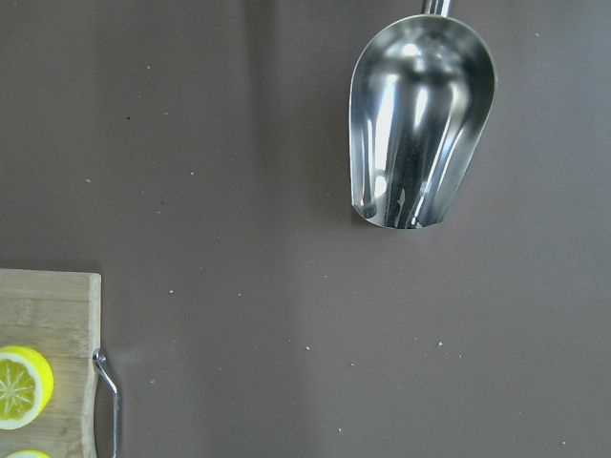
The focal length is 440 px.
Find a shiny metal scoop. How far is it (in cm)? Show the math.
Pixel: (423, 76)
Opposite edges: (351, 97), (482, 130)
Apparent size = sqrt((482 - 351)^2 + (130 - 97)^2) = 135 px
True size ≈ 9.4 cm
Depth = focal length * true size / apparent size = 440 * 9.4 / 135 = 30.6 cm
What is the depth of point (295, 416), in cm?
35.0
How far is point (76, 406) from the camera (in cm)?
34.4
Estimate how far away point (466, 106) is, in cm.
30.7
